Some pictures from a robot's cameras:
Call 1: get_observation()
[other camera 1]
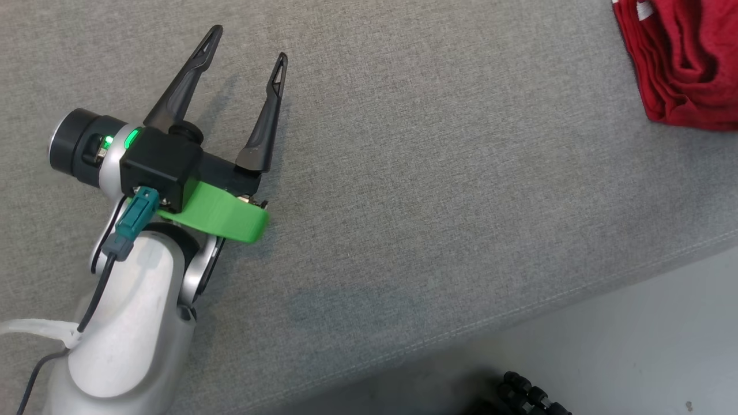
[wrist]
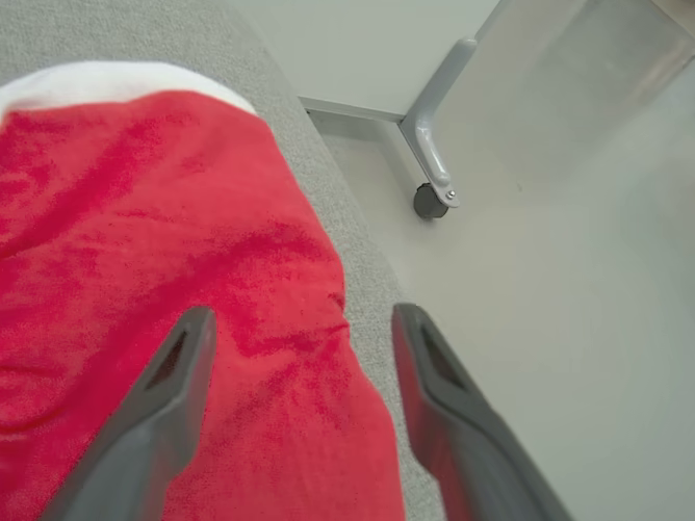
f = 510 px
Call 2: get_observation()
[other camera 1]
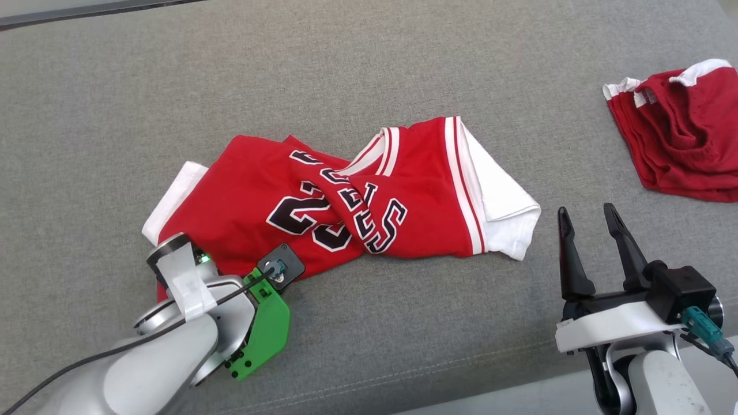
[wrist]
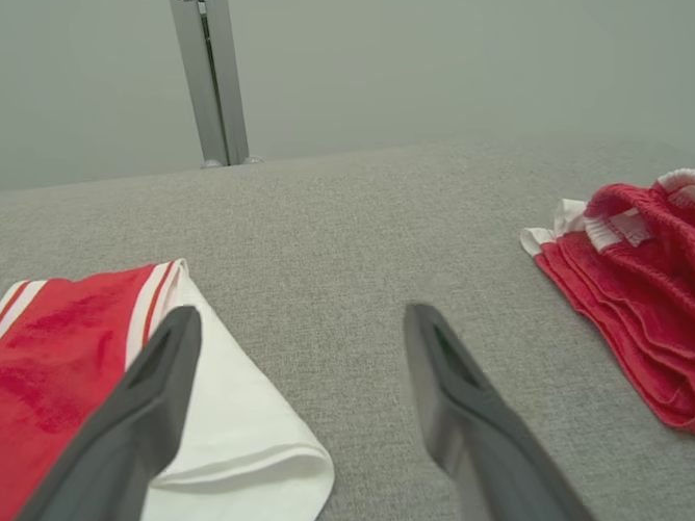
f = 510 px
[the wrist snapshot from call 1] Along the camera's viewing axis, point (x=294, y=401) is 14cm out.
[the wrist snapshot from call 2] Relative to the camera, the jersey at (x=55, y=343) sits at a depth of 23cm.
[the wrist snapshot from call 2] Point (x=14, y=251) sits 33cm from the camera.
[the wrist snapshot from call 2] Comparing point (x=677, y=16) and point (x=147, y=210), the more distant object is point (x=677, y=16).
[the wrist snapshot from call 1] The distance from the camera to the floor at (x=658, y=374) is 124cm.
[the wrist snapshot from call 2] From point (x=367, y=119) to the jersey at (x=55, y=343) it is 65cm.
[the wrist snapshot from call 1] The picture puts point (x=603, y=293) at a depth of 132cm.
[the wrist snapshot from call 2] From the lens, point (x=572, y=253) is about 29cm away.
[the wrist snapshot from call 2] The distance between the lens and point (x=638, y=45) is 80cm.
